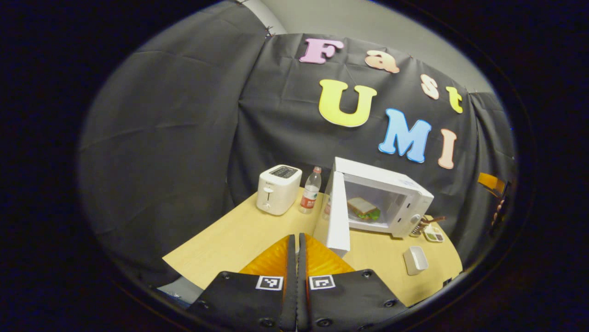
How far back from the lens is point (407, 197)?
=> 46.2 cm
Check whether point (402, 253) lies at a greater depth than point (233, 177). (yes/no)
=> no
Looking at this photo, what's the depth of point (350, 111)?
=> 79.2 cm
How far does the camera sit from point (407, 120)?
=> 69.6 cm
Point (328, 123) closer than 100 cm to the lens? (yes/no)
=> yes
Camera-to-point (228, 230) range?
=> 44.1 cm
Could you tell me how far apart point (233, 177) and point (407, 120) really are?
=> 128.4 cm
